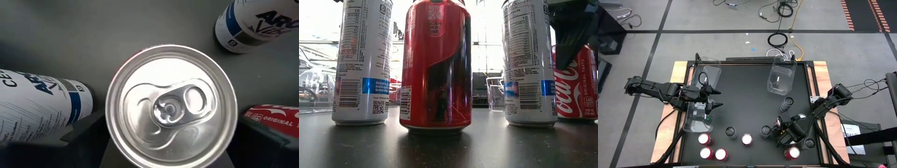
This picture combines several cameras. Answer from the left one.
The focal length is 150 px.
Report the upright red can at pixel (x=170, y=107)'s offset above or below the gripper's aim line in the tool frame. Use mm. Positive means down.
-20

